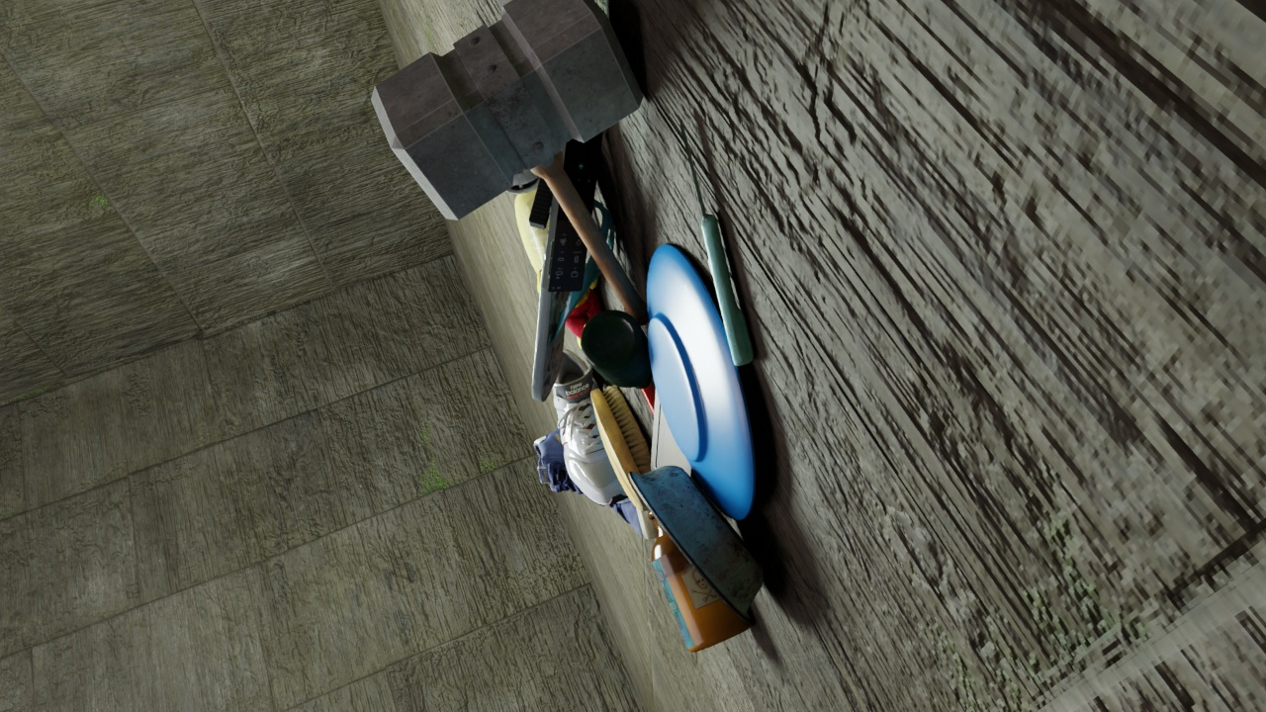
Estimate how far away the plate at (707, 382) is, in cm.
71.9
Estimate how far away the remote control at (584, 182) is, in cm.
77.6
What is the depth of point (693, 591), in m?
0.881
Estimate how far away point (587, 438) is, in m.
1.175
